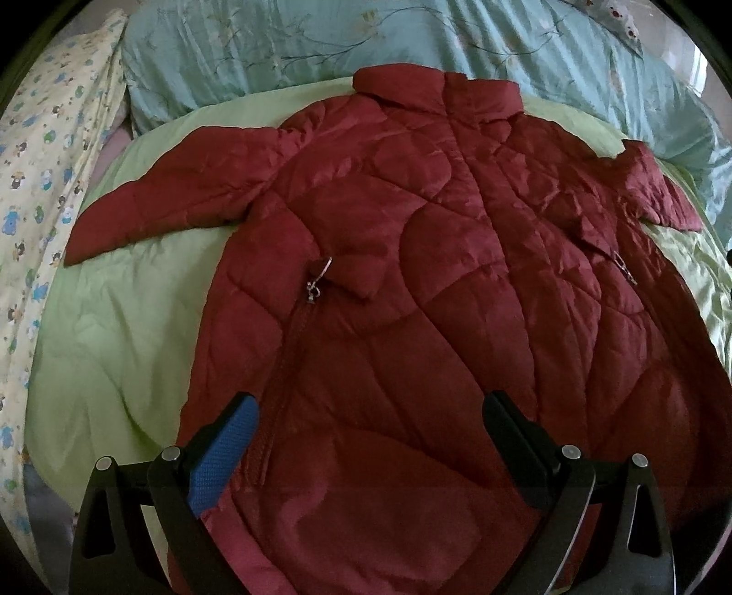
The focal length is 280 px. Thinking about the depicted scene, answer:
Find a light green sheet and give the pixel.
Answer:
(114, 330)

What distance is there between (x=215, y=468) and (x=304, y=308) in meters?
0.155

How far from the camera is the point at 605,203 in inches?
10.22

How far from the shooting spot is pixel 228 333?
0.696ft

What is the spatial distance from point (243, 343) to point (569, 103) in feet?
2.228

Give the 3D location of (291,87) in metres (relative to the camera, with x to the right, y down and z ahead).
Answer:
(-0.166, -0.461, 0.457)

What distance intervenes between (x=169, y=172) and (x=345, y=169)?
0.266 meters

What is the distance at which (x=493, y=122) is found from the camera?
35.1 centimetres

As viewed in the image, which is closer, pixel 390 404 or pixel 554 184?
pixel 390 404

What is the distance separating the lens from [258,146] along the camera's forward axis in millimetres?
286

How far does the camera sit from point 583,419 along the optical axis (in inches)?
6.46

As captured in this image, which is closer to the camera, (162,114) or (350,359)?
(350,359)

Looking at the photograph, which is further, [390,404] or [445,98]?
[445,98]

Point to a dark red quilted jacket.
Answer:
(435, 274)

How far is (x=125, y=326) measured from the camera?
26.1cm

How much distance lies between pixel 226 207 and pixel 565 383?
377mm

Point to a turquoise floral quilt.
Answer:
(411, 41)

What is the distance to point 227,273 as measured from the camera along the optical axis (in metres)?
0.237

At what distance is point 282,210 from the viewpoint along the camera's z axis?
25.7cm

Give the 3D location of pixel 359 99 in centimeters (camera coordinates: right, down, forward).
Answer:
(-1.6, -31.2, 35.1)

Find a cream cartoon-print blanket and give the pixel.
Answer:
(41, 151)
